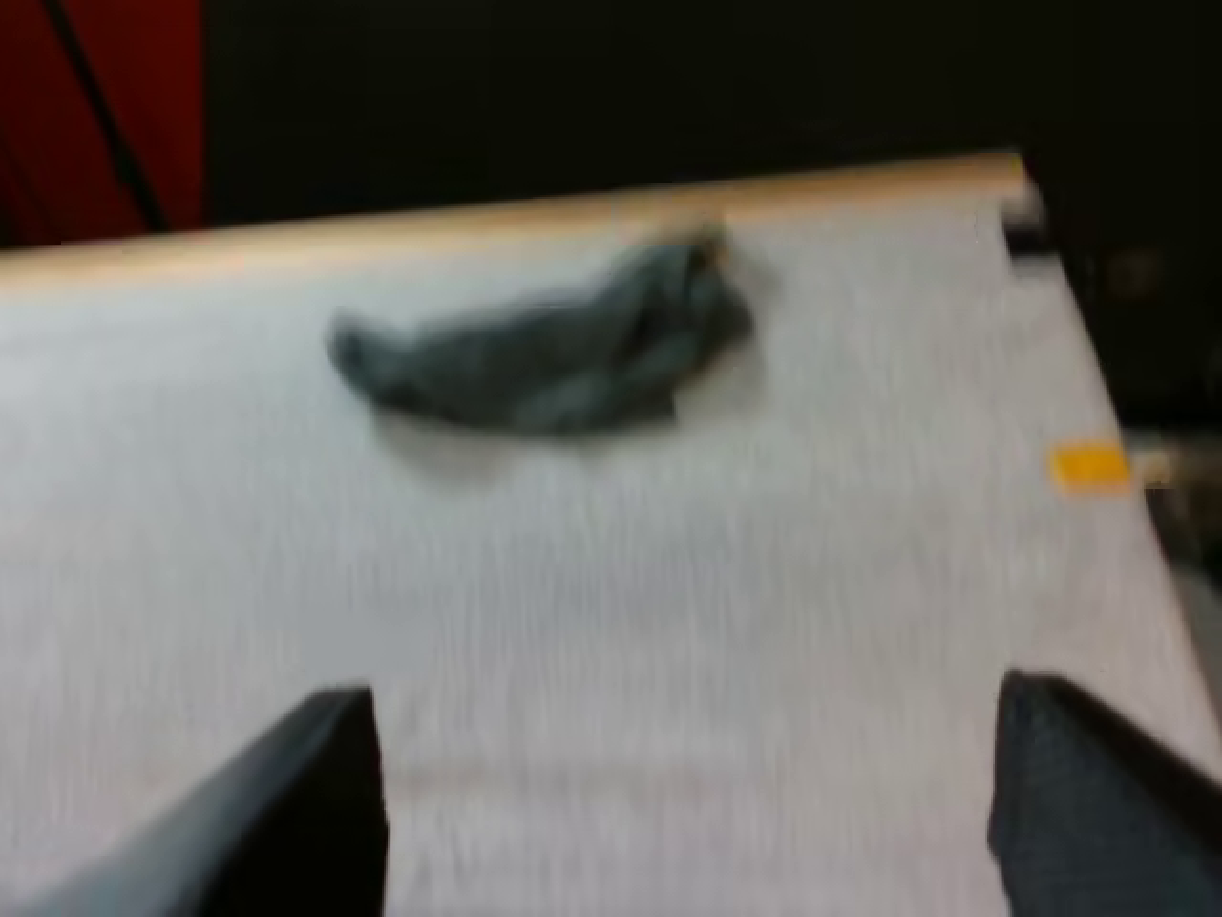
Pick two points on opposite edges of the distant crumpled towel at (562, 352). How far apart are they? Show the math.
Physical size: about 22.5 cm
Endpoints: (368, 400), (745, 308)
Size in the image = sqrt((745 - 368)^2 + (400 - 308)^2) = 388 px
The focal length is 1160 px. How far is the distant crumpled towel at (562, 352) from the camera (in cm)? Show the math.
Depth = focal length * physical size / size in the image = 1160 * 22.5 / 388 = 67.3 cm
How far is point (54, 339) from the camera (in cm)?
76.0
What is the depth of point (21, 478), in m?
0.66
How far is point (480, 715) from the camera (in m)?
0.48
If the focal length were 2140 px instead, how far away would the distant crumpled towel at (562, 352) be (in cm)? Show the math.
Depth = focal length * physical size / size in the image = 2140 * 22.5 / 388 = 124.1 cm
